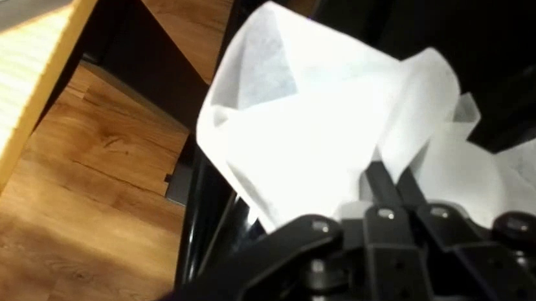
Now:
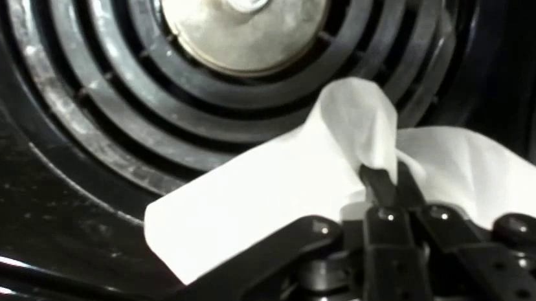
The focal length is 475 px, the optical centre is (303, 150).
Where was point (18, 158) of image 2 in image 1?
out of view
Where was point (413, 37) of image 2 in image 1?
out of view
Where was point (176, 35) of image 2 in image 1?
out of view
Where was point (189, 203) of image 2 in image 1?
out of view
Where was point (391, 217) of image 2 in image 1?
on the gripper
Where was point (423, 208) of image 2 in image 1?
on the gripper
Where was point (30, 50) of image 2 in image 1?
out of view
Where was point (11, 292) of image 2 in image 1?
out of view
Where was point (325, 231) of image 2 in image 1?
on the gripper
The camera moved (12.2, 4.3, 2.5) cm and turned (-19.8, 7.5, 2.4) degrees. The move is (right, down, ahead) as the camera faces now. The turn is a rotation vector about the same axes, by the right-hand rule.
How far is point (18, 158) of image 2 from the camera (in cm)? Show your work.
In image 1: out of view, so can't triangulate
Depth by eye ≈ 16.7 cm
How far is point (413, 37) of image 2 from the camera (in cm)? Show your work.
In image 1: out of view, so can't triangulate
Depth by eye ≈ 16.5 cm
